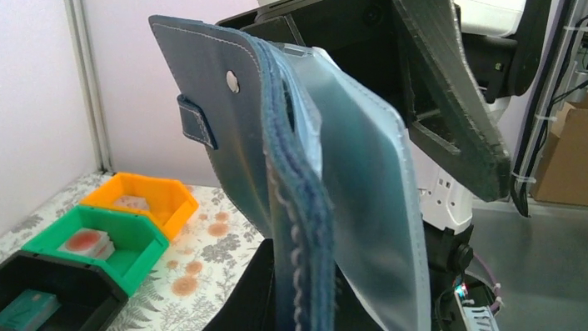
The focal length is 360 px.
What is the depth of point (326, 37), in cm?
13.7
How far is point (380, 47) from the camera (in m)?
0.140
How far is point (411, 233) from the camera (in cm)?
8.2
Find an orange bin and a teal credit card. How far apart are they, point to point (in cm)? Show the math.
Orange bin: pixel (171, 203), depth ≈ 73.9 cm
Teal credit card: pixel (34, 306), depth ≈ 51.8 cm
Difference across the image ≈ 16.7 cm
Depth difference = 73.9 - 51.8 = 22.1 cm
Distance = √(difference across the image² + depth difference²) = √(16.7² + 22.1²) = 27.7 cm
